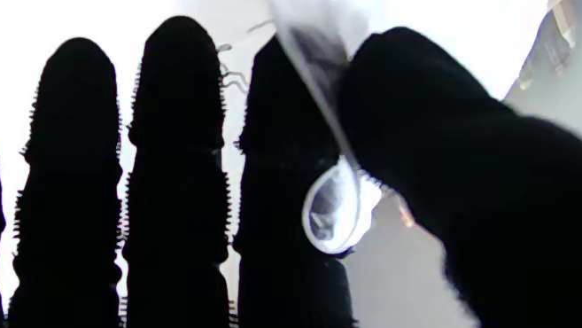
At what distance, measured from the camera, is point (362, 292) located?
867mm

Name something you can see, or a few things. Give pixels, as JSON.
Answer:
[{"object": "glove", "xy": [345, 204]}]

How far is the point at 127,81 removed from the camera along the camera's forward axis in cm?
61.8

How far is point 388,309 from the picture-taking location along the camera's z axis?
90.6cm

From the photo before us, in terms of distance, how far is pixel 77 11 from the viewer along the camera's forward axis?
0.57 metres

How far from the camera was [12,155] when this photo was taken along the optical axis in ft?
1.78

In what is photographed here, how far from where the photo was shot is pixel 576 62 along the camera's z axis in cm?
112.5

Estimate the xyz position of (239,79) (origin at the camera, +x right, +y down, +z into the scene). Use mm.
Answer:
(-75, -123, 699)

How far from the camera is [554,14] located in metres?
1.07

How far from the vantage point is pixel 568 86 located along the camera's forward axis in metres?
1.12

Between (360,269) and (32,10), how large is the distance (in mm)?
645

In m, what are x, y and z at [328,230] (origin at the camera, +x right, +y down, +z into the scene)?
(0.007, 0.013, 0.102)

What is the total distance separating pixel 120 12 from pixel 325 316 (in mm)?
599
